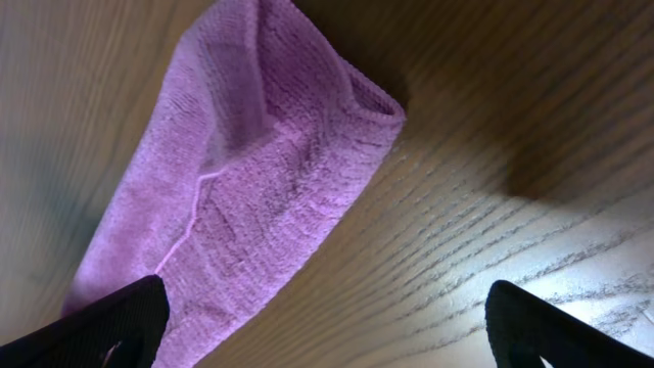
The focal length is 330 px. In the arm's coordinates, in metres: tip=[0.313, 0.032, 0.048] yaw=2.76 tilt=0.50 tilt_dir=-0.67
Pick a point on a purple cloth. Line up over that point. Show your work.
Purple cloth: at (273, 128)
Where the gripper would land: (388, 226)
Error right in the picture ≈ -0.045 m
Error up in the picture ≈ 0.042 m
Picture right, in the arm's axes = (cos(yaw), sin(yaw)) = (cos(2.76), sin(2.76)) = (-0.928, 0.372)
Picture up, in the arm's axes = (-sin(yaw), cos(yaw)) = (-0.372, -0.928)
Move = error right × picture right + error up × picture up = -0.045 × (-0.928, 0.372) + 0.042 × (-0.372, -0.928) = (0.026, -0.056) m
New position = tip + move = (0.313, 0.032) + (0.026, -0.056) = (0.339, -0.024) m
Distance to move = √(0.026² + (-0.056)²) = 0.062 m
Lined up before the move (within 0.02 m)? 0.062 ≥ 0.02, so no
